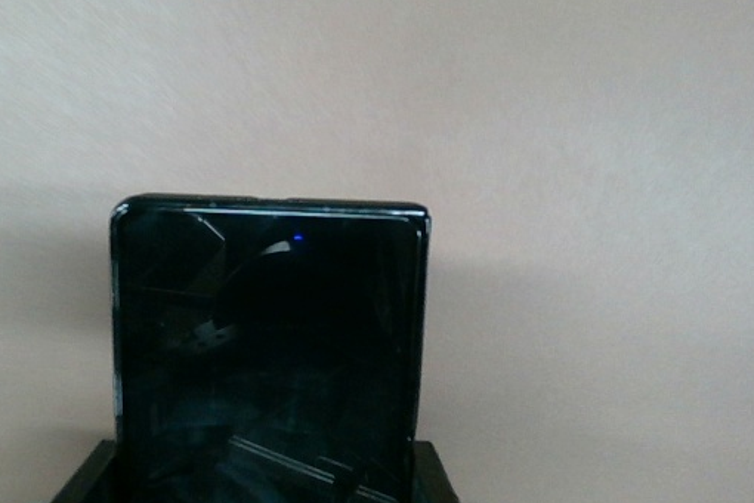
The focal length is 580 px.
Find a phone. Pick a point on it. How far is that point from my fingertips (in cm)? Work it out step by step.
Where the fingertips would meet: pixel (265, 462), depth ≈ 16.4 cm
Phone: pixel (269, 314), depth ≈ 13.3 cm
Forward = object depth − fingertip depth = 13.3 − 16.4 = -3.1 cm
Right of the fingertips ≈ 0.3 cm
Down from the fingertips ≈ -4.6 cm
Total distance = √(forward² + right² + down²) = √((-3.1)² + 0.3² + (-4.6)²) = 5.6 cm
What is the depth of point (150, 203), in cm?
12.9
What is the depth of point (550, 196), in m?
0.21
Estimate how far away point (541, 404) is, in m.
0.22
